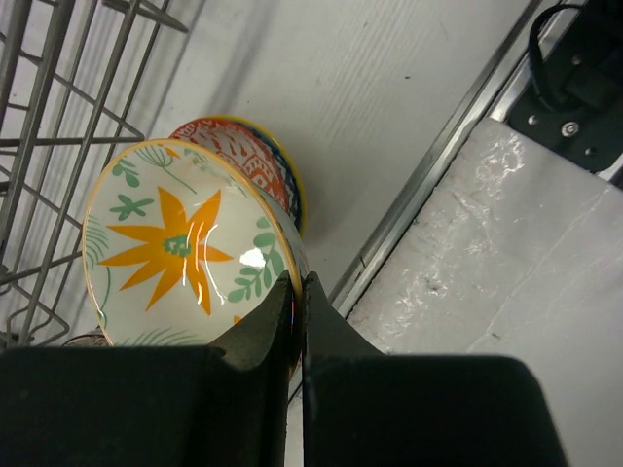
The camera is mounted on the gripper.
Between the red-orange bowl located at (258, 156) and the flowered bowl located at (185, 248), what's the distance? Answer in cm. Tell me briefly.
Roughly 6.9 centimeters.
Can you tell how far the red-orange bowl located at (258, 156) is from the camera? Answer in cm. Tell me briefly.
I'd estimate 22.4 centimeters.
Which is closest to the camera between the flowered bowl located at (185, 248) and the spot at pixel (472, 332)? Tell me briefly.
That's the flowered bowl located at (185, 248).
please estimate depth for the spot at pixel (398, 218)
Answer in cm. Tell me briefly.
Maybe 29.2 centimeters.
